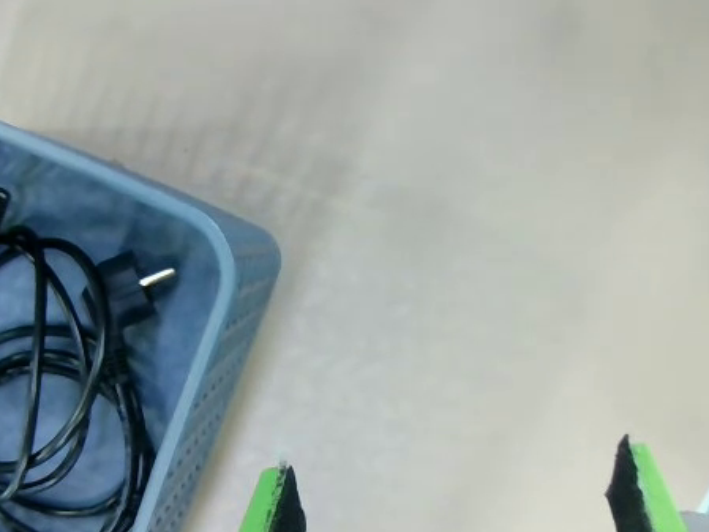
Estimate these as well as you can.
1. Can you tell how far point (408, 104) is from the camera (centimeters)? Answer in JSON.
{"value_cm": 29.3}
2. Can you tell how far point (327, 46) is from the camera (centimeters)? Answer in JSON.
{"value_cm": 29.4}
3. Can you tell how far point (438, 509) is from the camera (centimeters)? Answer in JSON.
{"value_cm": 30.3}
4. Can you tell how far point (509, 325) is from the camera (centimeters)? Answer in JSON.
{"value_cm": 29.5}
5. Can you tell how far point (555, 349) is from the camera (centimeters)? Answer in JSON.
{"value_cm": 29.4}
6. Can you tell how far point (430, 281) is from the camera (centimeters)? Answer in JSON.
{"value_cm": 29.7}
